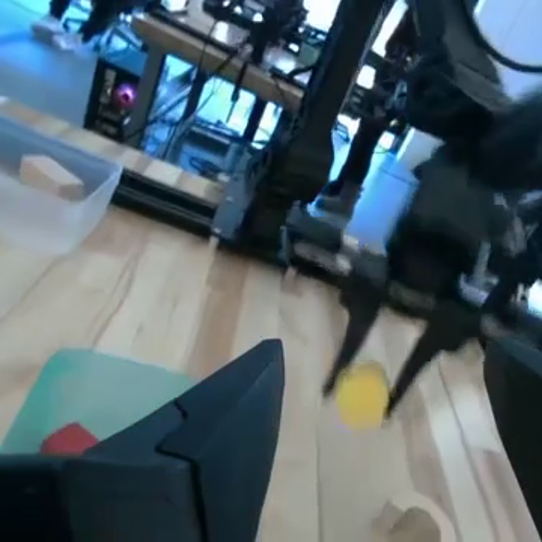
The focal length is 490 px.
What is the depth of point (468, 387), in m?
0.618
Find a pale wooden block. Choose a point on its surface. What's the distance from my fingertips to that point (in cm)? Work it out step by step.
Where the fingertips would meet: at (384, 361), depth ≈ 11.0 cm
Pale wooden block: at (44, 173), depth ≈ 50.1 cm
Ahead = object depth - fingertip depth = 50.1 - 11.0 = 39.1 cm
Right of the fingertips ≈ -31.5 cm
Down from the fingertips ≈ -12.5 cm
Distance = √(ahead² + right² + down²) = √(39.1² + (-31.5)² + (-12.5)²) = 51.7 cm
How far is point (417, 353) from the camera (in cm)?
29.4
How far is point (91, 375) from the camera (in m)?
0.317
